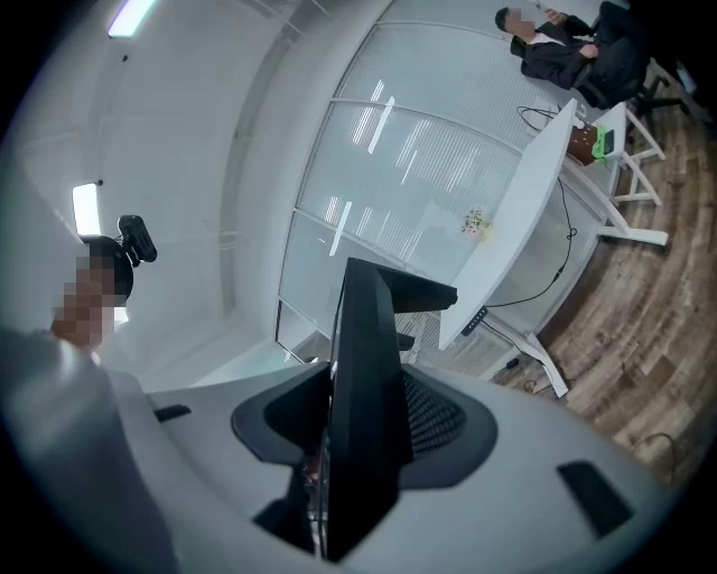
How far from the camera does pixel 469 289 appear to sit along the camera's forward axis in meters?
0.694

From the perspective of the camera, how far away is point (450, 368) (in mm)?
1316

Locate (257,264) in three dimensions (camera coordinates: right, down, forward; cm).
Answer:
(-130.0, -22.2, 191.9)

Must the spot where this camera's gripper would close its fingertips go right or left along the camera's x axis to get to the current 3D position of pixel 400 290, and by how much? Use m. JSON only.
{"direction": "right", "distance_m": 0.043}

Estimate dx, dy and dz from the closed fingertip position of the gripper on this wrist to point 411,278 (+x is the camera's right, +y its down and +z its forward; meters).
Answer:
(0.054, -0.056, 0.048)

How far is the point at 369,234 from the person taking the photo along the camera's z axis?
4.161ft

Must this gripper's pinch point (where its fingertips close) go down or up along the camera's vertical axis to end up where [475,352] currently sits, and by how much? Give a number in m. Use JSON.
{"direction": "down", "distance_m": 0.535}

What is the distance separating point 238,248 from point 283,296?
1.037 m

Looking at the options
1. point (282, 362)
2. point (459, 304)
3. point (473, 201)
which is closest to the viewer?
point (459, 304)

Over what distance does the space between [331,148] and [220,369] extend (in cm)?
294.4

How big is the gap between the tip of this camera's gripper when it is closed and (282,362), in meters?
2.582

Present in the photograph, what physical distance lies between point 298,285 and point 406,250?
1.142 metres

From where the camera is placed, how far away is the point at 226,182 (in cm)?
157.0

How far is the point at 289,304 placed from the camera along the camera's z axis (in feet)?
6.111

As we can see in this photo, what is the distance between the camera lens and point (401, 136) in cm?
95.1

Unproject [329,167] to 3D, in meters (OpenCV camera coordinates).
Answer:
(-0.260, -0.943, 1.238)

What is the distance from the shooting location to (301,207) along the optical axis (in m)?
1.457

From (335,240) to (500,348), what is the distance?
5.334 ft

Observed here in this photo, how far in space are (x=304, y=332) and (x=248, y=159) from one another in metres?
2.266

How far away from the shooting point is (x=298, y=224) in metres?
1.506

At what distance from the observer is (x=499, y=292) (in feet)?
3.155

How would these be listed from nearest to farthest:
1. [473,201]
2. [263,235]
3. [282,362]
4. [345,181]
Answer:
[473,201]
[345,181]
[263,235]
[282,362]

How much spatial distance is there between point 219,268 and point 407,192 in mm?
2430

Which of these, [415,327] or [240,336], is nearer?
[415,327]

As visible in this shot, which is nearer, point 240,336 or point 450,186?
point 450,186

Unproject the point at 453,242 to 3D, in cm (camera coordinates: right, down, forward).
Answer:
(60.9, -26.0, 103.5)
